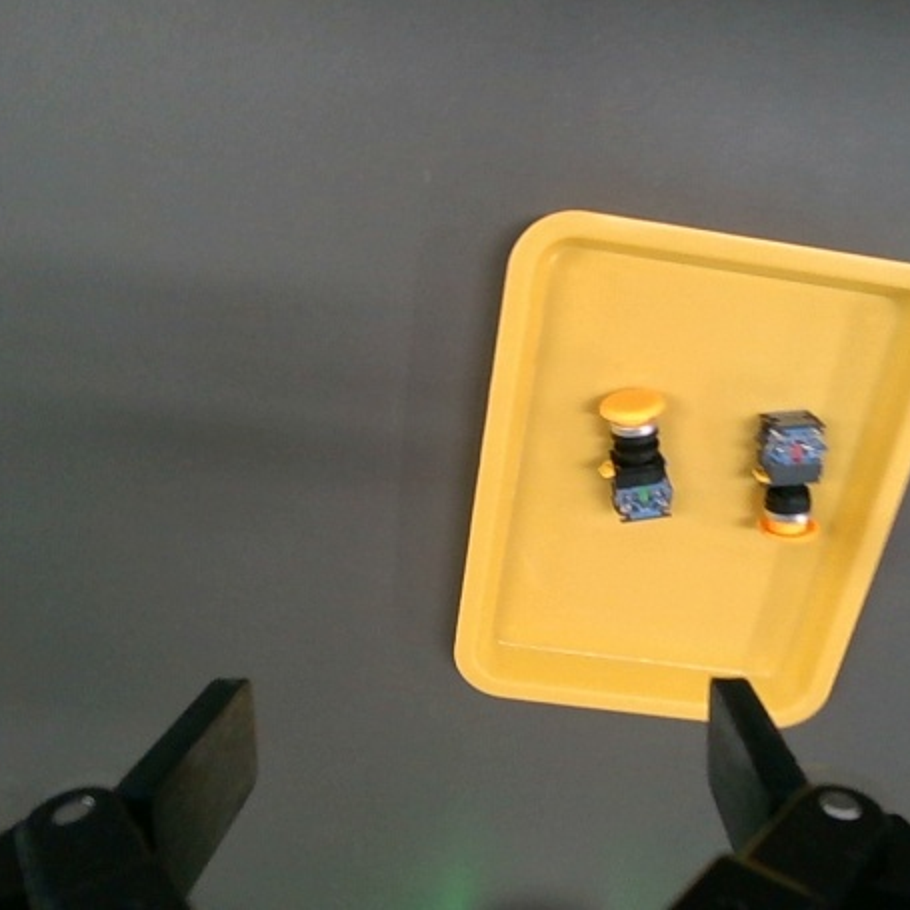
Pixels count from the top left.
* **the yellow tray seen at 589,609 span across (centimetres):** 26.6
* **line length the yellow button seen at 629,409 to the yellow tray seen at 589,609 (centimetres):** 16.4
* **the yellow button seen at 629,409 depth estimate (centimetres):** 46.3
